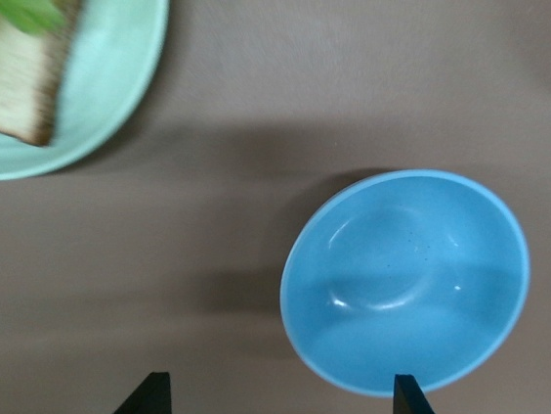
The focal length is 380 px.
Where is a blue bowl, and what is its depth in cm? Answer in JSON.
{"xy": [407, 271], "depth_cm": 24.0}
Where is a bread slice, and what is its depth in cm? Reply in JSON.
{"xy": [27, 63], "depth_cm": 17.7}
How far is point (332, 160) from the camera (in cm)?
22.8
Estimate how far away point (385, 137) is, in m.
0.226
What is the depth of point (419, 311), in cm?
24.5
